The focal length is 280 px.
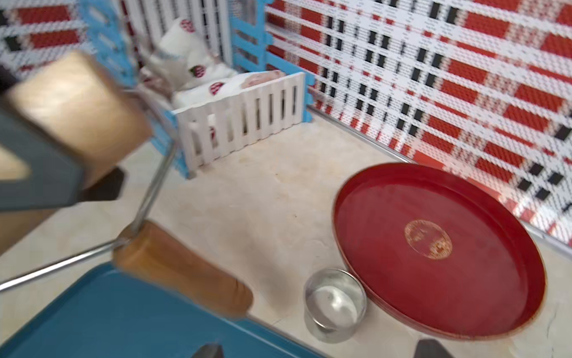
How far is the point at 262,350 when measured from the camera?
28.9cm

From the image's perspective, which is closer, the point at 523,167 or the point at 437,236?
the point at 437,236

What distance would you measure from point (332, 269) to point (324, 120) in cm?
43.8

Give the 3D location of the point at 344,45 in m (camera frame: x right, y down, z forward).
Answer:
(0.133, -0.272, 0.639)

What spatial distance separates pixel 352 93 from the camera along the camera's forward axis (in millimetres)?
671

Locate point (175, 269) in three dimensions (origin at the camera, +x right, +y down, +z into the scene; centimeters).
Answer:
(-6.0, 4.7, 16.0)

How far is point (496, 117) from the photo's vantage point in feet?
1.537

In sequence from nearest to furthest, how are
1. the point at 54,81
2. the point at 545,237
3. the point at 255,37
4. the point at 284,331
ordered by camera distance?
1. the point at 54,81
2. the point at 284,331
3. the point at 545,237
4. the point at 255,37

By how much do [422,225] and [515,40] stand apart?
0.297 m

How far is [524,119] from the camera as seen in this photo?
1.439ft

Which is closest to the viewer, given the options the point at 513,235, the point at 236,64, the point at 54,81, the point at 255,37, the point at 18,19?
the point at 54,81

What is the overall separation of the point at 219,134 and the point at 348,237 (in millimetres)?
277

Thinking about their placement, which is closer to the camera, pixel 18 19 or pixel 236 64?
pixel 18 19

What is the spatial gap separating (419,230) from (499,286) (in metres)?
0.126

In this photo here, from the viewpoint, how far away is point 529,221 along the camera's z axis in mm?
473

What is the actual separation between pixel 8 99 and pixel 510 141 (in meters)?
0.607

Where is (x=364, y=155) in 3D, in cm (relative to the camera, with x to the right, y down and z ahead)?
(16.5, -4.4, 57.4)

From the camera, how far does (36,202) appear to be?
10.7 centimetres

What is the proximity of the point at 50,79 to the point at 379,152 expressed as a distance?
554 millimetres

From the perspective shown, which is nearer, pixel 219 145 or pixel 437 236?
pixel 437 236

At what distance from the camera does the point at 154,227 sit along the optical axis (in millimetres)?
157

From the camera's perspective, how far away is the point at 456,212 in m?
0.452

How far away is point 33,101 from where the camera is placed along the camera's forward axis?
0.354 ft
